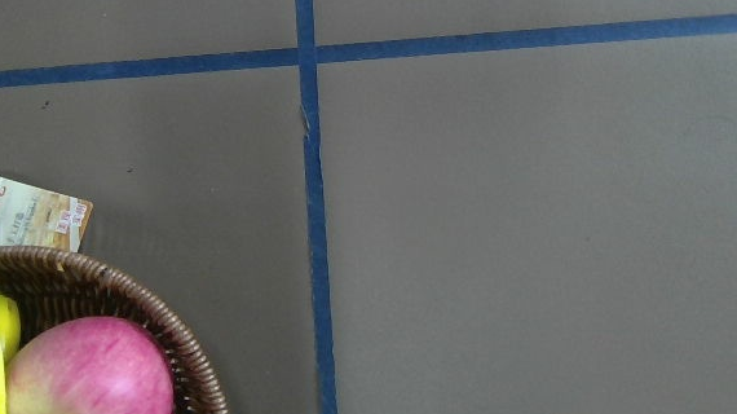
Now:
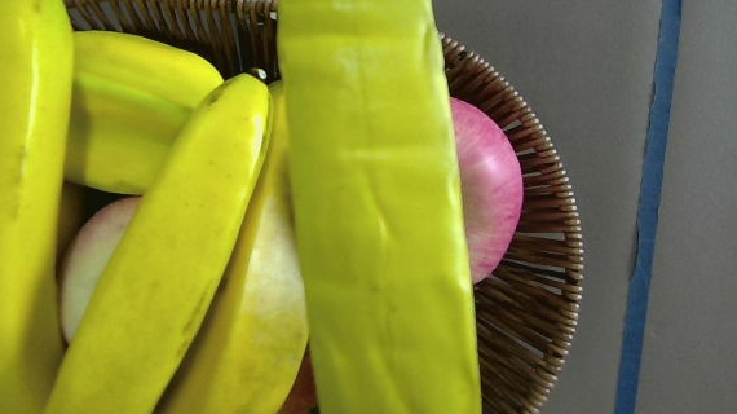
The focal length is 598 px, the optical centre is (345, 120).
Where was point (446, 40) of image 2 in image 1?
[87, 264]
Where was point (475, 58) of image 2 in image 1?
[113, 274]
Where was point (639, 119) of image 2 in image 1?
[303, 274]
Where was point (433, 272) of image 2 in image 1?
out of view
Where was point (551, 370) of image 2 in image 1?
out of view
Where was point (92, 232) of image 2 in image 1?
out of view
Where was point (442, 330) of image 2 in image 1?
out of view
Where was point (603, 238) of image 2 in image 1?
[291, 383]
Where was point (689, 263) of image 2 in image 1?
[368, 393]
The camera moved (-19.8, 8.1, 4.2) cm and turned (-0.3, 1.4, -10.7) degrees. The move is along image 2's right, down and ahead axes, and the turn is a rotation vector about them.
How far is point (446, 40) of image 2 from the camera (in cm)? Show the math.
In image 1: (87, 264)
Lens distortion: small
Corrected for the turn = (87, 264) rotated by (0.3, -1.4, 10.7) degrees = (48, 210)
Disparity in x = 48 - 446 = -398 px
Pixels from centre = 48 - 345 = -297 px
Depth = (focal length * move right - pixels from centre * move ahead) / disparity = (598 * (-19.8) - (-297) * 4.2) / (-398) = (-11840.4 - (-1247.4)) / (-398) = -10593 / (-398) = 26.6 cm
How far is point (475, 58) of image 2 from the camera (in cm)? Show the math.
In image 1: (113, 274)
Lens distortion: small
Corrected for the turn = (113, 274) rotated by (0.3, -1.4, 10.7) degrees = (72, 225)
Disparity in x = 72 - 475 = -403 px
Pixels from centre = 72 - 345 = -273 px
Depth = (focal length * move right - pixels from centre * move ahead) / disparity = (598 * (-19.8) - (-273) * 4.2) / (-403) = (-11840.4 - (-1146.6)) / (-403) = -10693.8 / (-403) = 26.5 cm
